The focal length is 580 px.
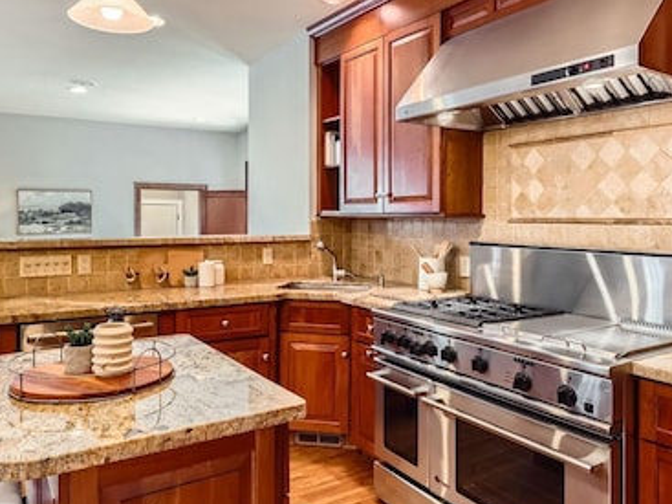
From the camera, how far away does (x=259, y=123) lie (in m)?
4.56

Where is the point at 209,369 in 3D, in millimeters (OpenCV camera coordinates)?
(-359, 331, 1688)

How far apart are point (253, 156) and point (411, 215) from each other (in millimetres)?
2013

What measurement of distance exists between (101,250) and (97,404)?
2.08m

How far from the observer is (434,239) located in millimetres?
3393

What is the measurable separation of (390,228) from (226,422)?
2596mm

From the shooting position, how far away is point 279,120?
429cm

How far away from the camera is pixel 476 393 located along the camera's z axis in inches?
84.5

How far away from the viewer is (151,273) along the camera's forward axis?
3453 millimetres

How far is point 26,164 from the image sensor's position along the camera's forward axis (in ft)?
22.7

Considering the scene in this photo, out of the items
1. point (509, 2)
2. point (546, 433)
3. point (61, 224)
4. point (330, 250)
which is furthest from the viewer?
point (61, 224)

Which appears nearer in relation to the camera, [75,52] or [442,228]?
[442,228]

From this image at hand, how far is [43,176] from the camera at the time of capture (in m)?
7.01

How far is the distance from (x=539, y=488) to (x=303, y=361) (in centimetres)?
153

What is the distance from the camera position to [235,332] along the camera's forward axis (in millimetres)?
3097

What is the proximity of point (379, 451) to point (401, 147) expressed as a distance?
1534mm

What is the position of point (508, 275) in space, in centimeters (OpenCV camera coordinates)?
(83, 11, 278)

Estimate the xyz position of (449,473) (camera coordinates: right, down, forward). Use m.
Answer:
(0.45, 0.86, 2.31)

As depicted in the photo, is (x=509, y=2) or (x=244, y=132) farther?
(x=244, y=132)

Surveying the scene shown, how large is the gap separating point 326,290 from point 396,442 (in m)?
1.01

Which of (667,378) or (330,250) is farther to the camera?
(330,250)

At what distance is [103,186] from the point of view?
7.42 meters

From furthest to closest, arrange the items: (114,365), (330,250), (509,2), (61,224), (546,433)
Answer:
(61,224), (330,250), (509,2), (546,433), (114,365)
